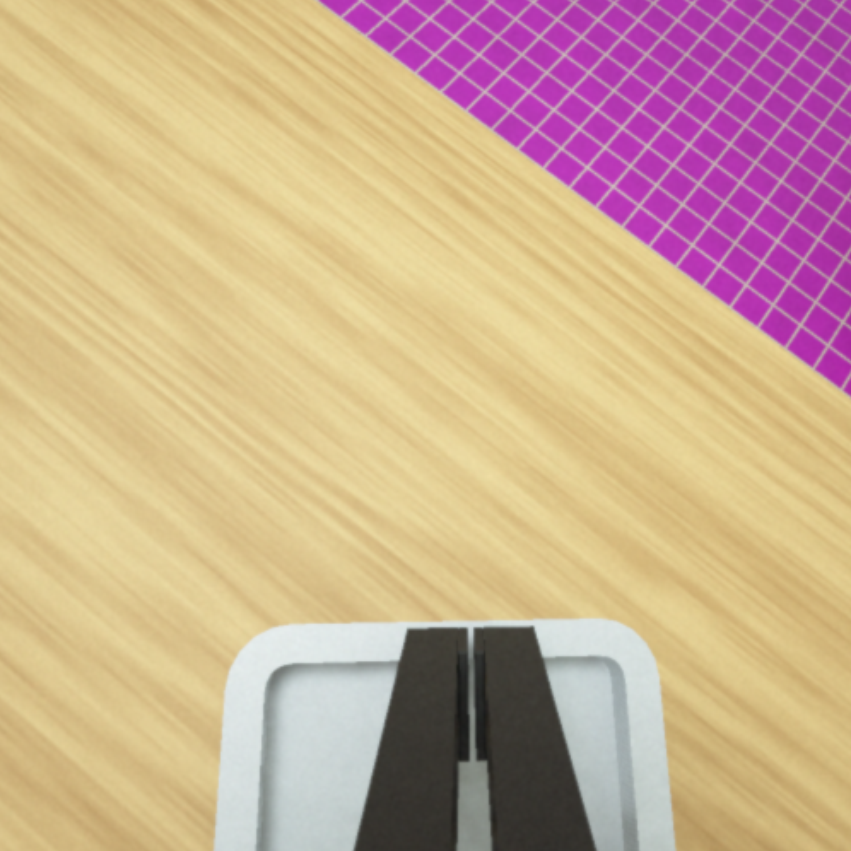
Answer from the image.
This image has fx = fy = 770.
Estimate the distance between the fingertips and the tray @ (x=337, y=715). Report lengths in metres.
0.033 metres
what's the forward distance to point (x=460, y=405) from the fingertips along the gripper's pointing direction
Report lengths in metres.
0.041 metres
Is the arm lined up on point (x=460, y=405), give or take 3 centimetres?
Nope
